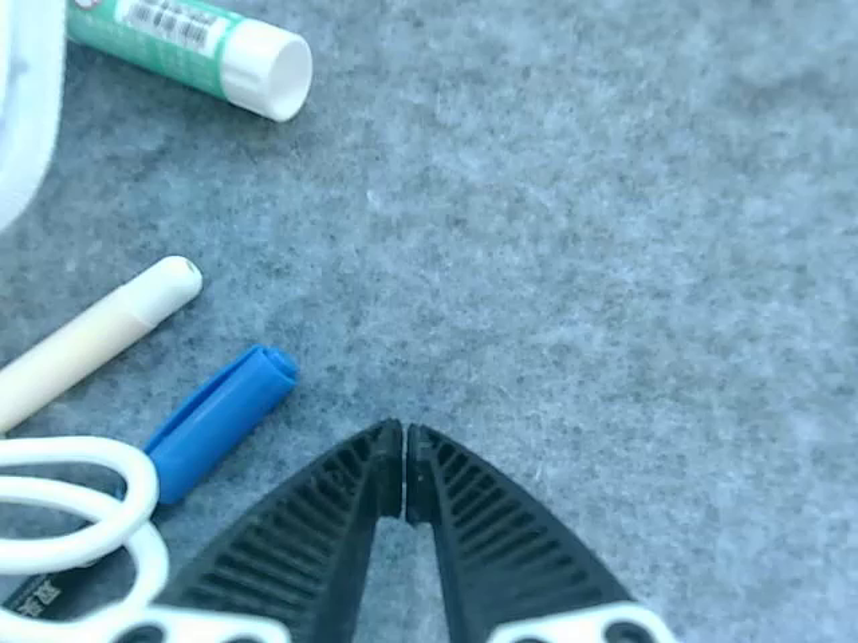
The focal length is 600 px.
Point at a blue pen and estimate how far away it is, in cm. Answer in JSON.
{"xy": [216, 419], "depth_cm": 13.5}
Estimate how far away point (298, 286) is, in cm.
14.6
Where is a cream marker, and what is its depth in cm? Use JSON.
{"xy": [94, 336], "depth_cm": 14.0}
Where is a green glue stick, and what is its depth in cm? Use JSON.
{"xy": [189, 46], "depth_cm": 14.0}
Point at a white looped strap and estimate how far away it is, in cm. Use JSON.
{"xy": [67, 503], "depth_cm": 12.8}
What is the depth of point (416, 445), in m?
0.118
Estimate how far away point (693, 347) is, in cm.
13.7
